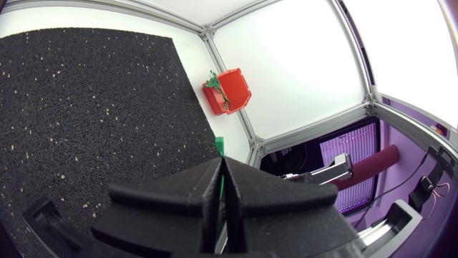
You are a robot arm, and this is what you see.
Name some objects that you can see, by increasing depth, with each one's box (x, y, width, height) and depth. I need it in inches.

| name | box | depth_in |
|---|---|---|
| green plastic plant | [205, 70, 24, 40] | 19.5 |
| red plastic bin | [203, 68, 48, 47] | 29.5 |

